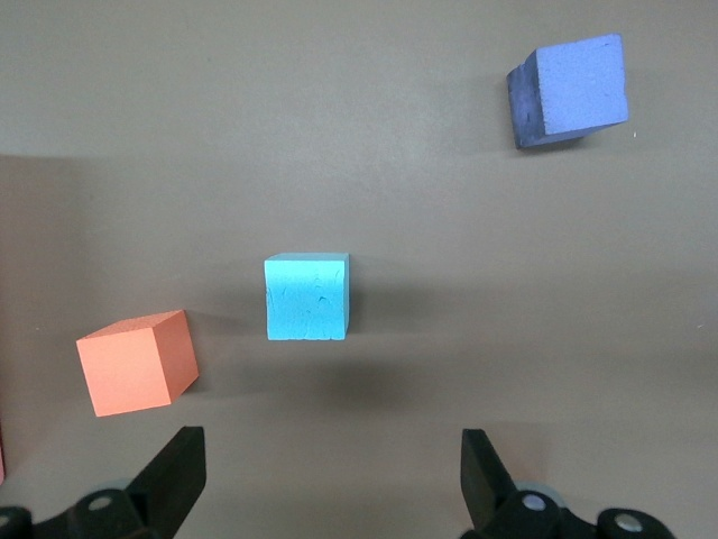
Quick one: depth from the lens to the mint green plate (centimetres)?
This image doesn't seem to have a mint green plate in it.
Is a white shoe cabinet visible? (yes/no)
no
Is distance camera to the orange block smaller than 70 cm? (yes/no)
yes
